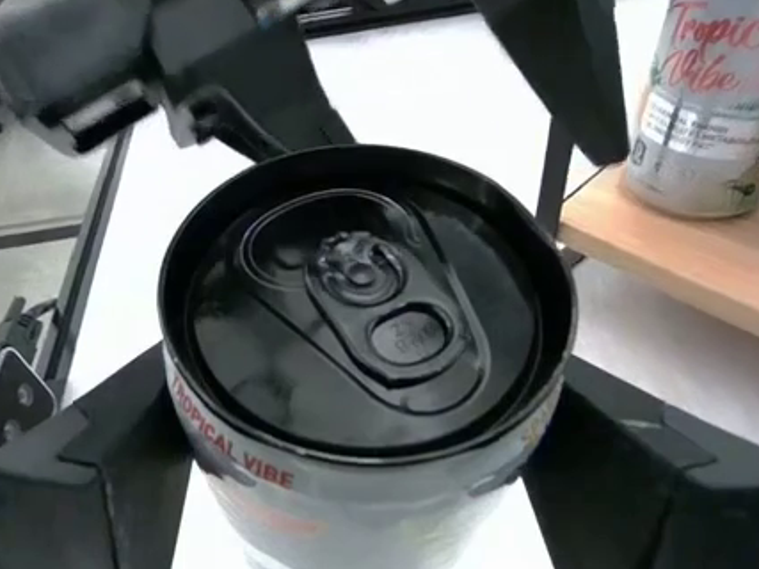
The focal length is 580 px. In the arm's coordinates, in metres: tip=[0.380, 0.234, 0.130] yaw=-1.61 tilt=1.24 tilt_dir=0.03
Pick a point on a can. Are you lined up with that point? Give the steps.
Can: at (368, 303)
Where the gripper would land if lowered vertically: (354, 364)
Error right in the picture ≈ 0.005 m
Error up in the picture ≈ -0.016 m, after correcting for the viewing angle (in raw pixels, the point is above the landing spot)
Picture right, in the arm's axes = (cos(yaw), sin(yaw)) = (cos(-1.61), sin(-1.61)) = (-0.039, -0.999)
Picture up, in the arm's axes = (-sin(yaw), cos(yaw)) = (0.999, -0.039)
Move = error right × picture right + error up × picture up = 0.005 × (-0.039, -0.999) + (-0.016) × (0.999, -0.039) = (-0.016, -0.004) m
Goal = tip + move = (0.380, 0.234) + (-0.016, -0.004) = (0.364, 0.230) m
Length of the move = √((-0.016)² + (-0.004)²) = 0.016 m
Lined up (within 0.02 m)? 0.016 < 0.02, so yes
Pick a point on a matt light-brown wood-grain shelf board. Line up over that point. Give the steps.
Matt light-brown wood-grain shelf board: at (717, 262)
Where the gripper would land if lowered vertically: (354, 364)
Error right in the picture ≈ 0.137 m
Error up in the picture ≈ 0.097 m
Picture right, in the arm's axes = (cos(yaw), sin(yaw)) = (cos(-1.61), sin(-1.61)) = (-0.039, -0.999)
Picture up, in the arm's axes = (-sin(yaw), cos(yaw)) = (0.999, -0.039)
Move = error right × picture right + error up × picture up = 0.137 × (-0.039, -0.999) + 0.097 × (0.999, -0.039) = (0.092, -0.141) m
Goal = tip + move = (0.380, 0.234) + (0.092, -0.141) = (0.472, 0.093) m
Length of the move = √(0.092² + (-0.141)²) = 0.168 m
Already lined up (within 0.02 m)? 0.168 ≥ 0.02, so no
